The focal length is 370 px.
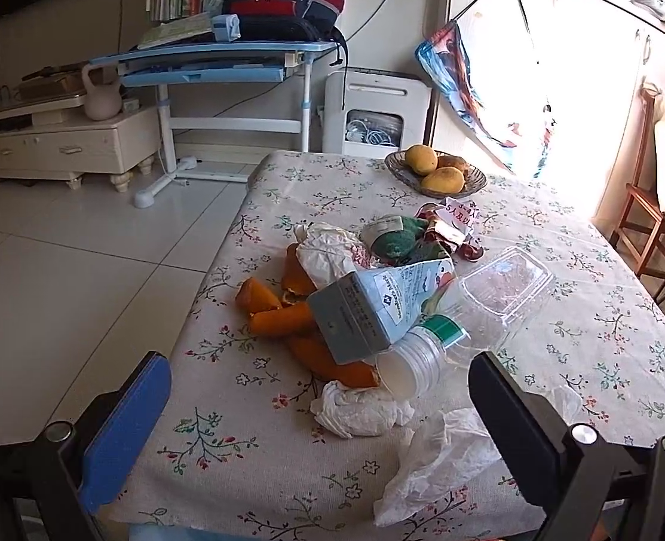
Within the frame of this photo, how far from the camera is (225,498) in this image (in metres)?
0.17

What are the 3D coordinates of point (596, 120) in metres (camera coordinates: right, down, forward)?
(0.985, -0.533, 1.019)

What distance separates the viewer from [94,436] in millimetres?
65

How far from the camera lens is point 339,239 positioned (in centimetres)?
29.0

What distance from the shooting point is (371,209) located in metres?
0.43

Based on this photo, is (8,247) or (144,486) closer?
(144,486)

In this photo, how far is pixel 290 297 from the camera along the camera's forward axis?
28.3 cm

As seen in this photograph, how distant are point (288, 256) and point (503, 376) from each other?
0.790ft

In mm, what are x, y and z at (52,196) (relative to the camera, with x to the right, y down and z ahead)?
(-1246, -313, 1272)

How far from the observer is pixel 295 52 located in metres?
0.88

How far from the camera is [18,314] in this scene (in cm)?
75.4

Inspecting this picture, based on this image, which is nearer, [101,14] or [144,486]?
[144,486]

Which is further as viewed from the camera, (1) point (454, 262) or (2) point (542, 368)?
(1) point (454, 262)

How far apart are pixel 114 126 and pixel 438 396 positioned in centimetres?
139.7

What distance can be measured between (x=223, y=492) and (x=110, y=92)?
1.49 metres

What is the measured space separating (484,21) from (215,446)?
4.164 feet

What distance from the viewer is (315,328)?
0.25 m
